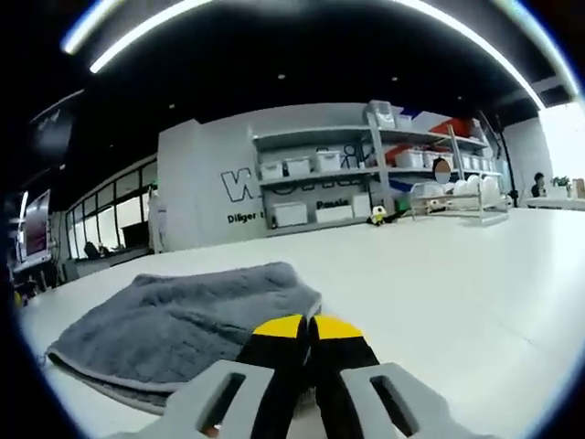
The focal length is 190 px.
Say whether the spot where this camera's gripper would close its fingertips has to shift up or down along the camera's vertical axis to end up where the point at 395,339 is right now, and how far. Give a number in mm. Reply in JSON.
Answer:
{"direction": "down", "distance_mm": 36}

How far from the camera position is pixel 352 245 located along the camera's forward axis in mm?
518

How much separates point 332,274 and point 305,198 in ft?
8.009

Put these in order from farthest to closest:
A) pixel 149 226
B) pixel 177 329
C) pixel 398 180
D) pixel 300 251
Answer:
pixel 398 180 > pixel 149 226 > pixel 300 251 > pixel 177 329

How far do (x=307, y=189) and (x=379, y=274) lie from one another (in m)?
2.498

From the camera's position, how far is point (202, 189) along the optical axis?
2.568 metres

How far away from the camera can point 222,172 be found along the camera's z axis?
8.535 feet

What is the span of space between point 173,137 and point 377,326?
343.9cm

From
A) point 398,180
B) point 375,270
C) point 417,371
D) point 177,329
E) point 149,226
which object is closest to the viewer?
point 417,371

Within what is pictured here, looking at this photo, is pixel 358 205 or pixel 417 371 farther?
pixel 358 205

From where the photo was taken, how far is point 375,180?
8.833 ft

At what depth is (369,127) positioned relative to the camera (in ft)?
6.730

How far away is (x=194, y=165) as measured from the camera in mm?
2487

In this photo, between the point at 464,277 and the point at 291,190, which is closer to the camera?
the point at 464,277

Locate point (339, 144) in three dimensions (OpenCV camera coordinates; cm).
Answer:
(55.1, -127.7, 268.9)

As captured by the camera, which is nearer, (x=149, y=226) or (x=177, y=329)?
(x=177, y=329)

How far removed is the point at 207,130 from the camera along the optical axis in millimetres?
2513

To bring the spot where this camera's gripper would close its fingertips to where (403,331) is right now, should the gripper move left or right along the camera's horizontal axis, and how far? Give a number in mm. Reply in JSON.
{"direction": "right", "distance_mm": 75}

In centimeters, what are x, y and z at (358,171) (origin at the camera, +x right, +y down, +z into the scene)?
(63.1, -64.7, 206.2)

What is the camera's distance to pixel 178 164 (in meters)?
2.412

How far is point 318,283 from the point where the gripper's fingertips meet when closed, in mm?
164

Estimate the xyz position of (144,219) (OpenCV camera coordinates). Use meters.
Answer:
(-3.248, -0.178, 2.987)

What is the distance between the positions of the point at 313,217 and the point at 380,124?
1.579 metres

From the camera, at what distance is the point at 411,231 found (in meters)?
0.554

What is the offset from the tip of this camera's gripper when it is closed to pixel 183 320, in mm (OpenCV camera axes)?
(-148, 49, 43)

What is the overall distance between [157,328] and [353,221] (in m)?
2.263

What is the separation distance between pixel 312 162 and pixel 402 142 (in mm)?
1631
